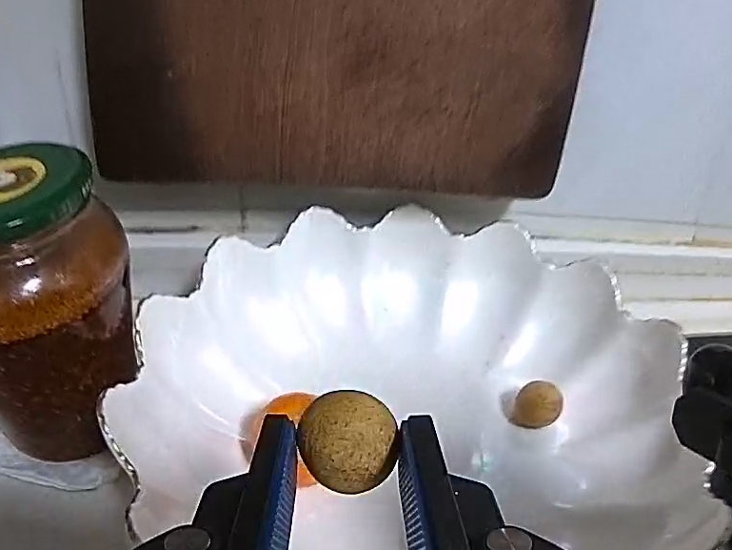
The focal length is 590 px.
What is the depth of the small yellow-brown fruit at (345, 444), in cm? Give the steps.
Actual size ≈ 2.1 cm
Endpoints: (343, 493), (349, 391)
Size in pixels = sqrt((349 - 343)^2 + (493 - 391)^2) = 102 px
Depth = focal length * actual size / size in pixels = 590 * 2.1 / 102 = 12.1 cm
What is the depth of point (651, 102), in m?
0.336
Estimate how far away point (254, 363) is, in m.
0.312
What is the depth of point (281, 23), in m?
0.270
